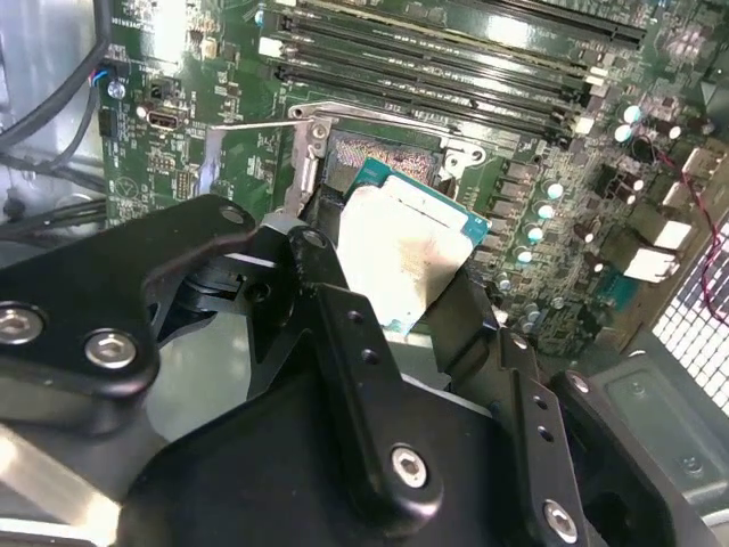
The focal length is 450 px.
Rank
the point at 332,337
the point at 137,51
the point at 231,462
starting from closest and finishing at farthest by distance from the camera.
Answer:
the point at 231,462 < the point at 332,337 < the point at 137,51

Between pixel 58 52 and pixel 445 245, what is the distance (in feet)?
0.720

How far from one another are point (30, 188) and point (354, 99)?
199 mm

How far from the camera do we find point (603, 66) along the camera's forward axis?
0.215 metres

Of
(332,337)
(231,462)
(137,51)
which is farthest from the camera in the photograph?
(137,51)

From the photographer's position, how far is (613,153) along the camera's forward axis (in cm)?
23.6

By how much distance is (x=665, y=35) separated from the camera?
0.685 feet

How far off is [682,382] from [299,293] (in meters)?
0.219

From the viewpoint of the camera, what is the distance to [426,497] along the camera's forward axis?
61 millimetres

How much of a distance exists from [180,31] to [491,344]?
196mm

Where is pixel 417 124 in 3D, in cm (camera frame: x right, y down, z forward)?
(2.8, -7.3, 22.8)

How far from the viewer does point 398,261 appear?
14.8cm

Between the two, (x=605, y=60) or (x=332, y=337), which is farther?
(x=605, y=60)

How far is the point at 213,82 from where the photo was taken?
21.8cm

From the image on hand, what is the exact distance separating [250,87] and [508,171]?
0.451 feet

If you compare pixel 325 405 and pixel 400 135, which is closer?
pixel 325 405

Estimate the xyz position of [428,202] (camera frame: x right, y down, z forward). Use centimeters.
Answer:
(2.0, -2.1, 14.0)

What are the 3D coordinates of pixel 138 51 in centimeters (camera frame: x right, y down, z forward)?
(-10.6, -10.3, 21.1)

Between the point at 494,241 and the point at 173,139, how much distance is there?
18.1 centimetres

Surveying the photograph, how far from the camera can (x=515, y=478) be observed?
0.075 metres

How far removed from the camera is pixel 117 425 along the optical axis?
2.45 inches

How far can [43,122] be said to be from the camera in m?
0.176

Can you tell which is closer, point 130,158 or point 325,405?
point 325,405
